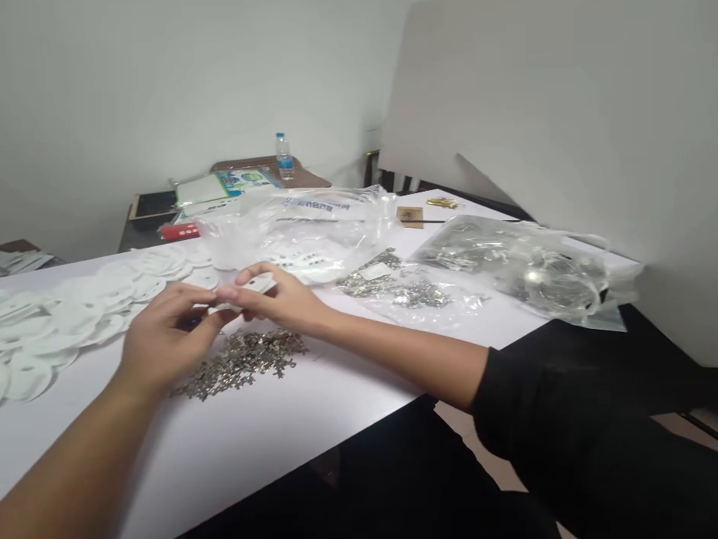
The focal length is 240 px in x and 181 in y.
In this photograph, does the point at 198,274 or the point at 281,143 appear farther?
the point at 281,143

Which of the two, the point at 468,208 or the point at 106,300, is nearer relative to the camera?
the point at 106,300

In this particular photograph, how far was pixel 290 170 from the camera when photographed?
1.03m

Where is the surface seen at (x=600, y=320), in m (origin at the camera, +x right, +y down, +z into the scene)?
(0.371, 0.104, 0.400)

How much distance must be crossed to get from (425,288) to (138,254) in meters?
0.54

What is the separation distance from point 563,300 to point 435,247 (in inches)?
9.21

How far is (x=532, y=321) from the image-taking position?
1.359 feet

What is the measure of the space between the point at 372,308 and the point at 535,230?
401 millimetres

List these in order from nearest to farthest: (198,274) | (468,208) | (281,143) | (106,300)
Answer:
1. (106,300)
2. (198,274)
3. (468,208)
4. (281,143)

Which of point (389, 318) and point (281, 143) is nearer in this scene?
point (389, 318)

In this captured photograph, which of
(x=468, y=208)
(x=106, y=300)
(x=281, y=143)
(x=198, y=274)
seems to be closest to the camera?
(x=106, y=300)

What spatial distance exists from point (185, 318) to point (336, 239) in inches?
15.67

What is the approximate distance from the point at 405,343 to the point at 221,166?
1328 mm

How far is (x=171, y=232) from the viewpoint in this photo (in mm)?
611

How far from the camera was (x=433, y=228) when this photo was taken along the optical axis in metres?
0.64

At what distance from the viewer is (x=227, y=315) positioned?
23.8cm

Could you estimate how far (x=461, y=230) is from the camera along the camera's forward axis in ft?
1.69

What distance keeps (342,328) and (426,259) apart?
31.9cm

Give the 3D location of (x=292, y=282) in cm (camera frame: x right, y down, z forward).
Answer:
(-7.2, 1.8, 25.5)

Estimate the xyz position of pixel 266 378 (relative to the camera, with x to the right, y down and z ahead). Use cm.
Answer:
(-12.1, 19.0, 30.8)

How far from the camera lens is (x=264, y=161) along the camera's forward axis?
120.1cm

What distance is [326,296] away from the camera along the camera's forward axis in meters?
0.42

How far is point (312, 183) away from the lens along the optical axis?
102.4 centimetres
